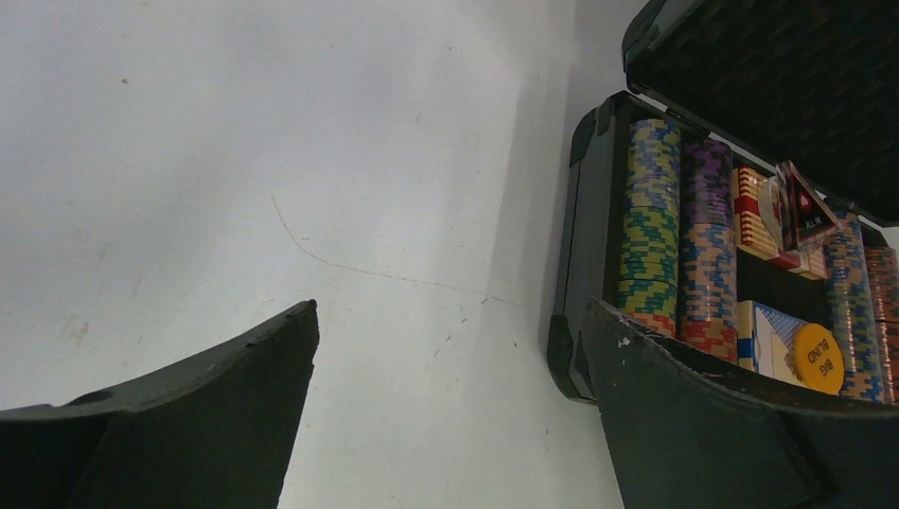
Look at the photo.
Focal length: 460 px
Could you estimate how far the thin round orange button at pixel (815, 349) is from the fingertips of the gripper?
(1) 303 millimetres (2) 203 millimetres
1
